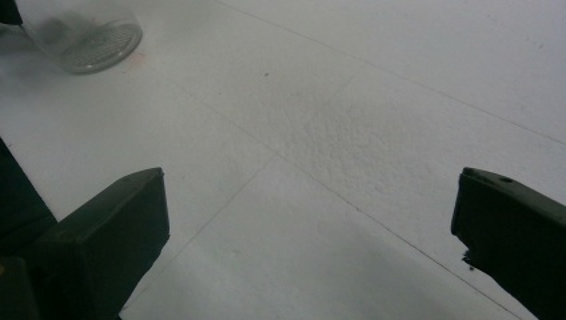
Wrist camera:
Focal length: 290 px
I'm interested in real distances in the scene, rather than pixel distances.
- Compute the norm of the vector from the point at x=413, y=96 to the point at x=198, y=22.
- 190 mm
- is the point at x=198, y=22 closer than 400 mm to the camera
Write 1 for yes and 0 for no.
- 1
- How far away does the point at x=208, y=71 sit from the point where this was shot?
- 215 mm
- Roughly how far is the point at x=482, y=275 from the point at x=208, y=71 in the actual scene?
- 203 mm
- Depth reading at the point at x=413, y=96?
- 178 mm
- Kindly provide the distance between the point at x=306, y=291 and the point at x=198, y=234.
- 61 mm
